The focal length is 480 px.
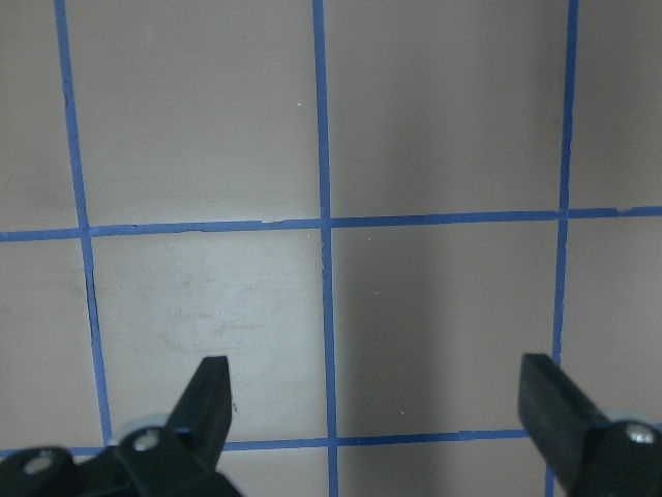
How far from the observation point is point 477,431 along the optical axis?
0.509m

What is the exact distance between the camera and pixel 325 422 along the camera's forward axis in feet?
1.657

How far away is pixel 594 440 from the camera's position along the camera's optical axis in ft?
0.332

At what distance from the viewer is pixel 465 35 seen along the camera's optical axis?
0.470 metres

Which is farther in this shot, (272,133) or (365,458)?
(365,458)

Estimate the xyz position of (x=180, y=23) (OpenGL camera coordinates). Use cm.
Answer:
(-14.8, 21.9, -46.2)

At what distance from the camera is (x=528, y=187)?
1.595 feet

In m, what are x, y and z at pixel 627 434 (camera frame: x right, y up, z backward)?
(0.060, -0.038, -0.098)

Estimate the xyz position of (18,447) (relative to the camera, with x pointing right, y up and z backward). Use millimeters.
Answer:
(-333, -208, -503)

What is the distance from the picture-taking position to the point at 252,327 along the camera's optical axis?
1.620 ft

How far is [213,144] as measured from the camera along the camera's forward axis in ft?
1.557

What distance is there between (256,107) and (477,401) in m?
0.378

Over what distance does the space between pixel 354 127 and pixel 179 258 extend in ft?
0.718

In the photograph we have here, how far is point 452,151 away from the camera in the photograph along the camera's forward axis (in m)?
0.481

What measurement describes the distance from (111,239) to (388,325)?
0.294m

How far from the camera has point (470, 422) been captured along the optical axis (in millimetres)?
508

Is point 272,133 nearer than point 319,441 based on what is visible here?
Yes

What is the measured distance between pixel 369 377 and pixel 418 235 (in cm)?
15.6

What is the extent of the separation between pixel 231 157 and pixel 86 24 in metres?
0.186

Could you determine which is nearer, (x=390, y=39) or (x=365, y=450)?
(x=390, y=39)

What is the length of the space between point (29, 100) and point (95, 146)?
0.076 meters
